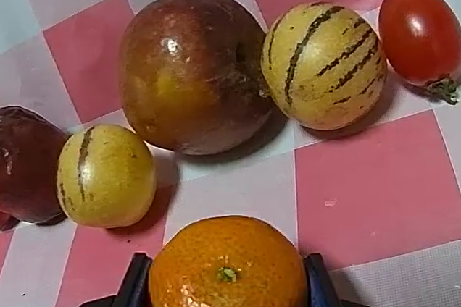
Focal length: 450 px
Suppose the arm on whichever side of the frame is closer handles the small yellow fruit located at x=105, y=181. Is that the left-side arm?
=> yes
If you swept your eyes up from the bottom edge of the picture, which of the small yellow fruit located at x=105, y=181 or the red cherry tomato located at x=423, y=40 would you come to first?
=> the small yellow fruit
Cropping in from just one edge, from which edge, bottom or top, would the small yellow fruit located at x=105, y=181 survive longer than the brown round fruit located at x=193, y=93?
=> top
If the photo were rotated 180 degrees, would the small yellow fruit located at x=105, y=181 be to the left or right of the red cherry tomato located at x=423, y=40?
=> right
